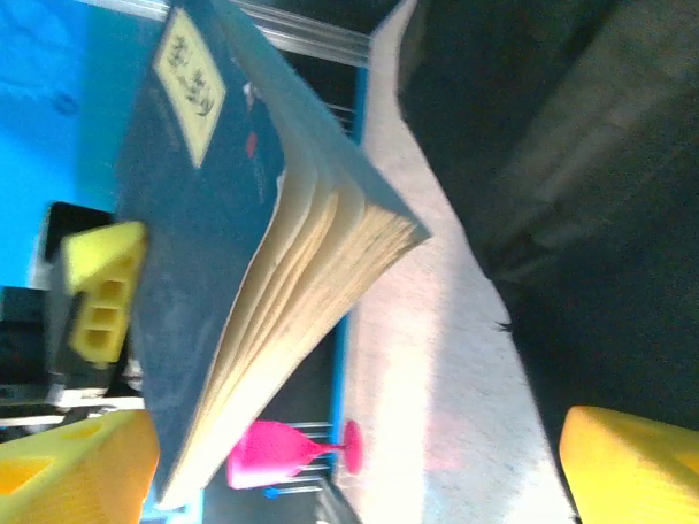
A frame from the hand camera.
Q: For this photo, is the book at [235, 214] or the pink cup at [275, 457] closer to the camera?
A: the book
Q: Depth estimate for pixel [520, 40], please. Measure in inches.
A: approx. 9.6 inches
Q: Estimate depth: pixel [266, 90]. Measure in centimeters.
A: approx. 11.6 centimeters
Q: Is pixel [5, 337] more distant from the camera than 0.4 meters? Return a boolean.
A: false
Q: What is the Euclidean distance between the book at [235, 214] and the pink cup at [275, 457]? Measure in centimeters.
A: approx. 53.9 centimeters
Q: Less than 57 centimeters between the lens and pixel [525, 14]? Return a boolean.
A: true
